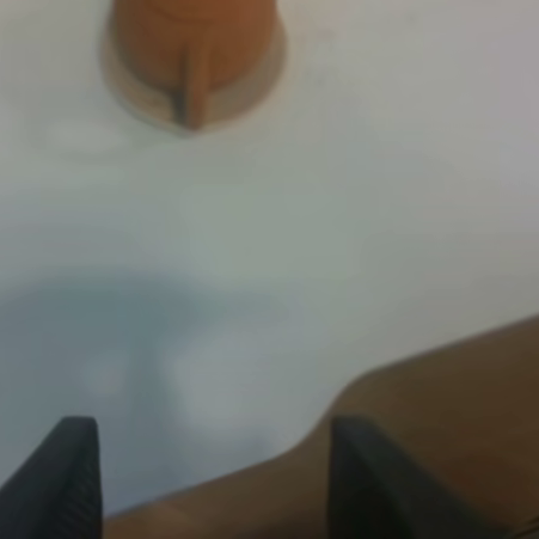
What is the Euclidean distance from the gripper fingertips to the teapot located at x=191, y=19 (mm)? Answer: about 269 mm
